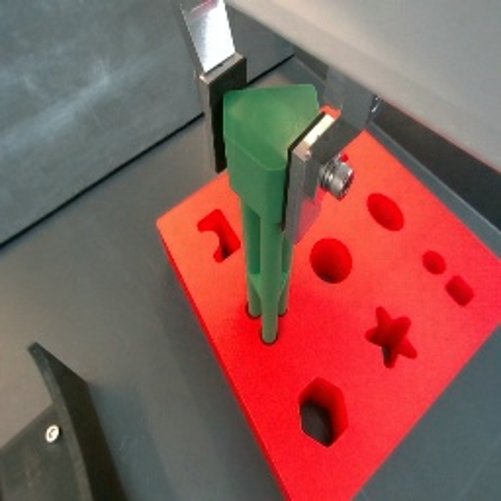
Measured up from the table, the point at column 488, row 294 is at 4.9 cm.
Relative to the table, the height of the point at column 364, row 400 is 5.0 cm.
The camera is 27.7 cm above the table.
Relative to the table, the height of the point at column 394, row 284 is 4.9 cm.
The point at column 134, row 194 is 0.0 cm above the table.
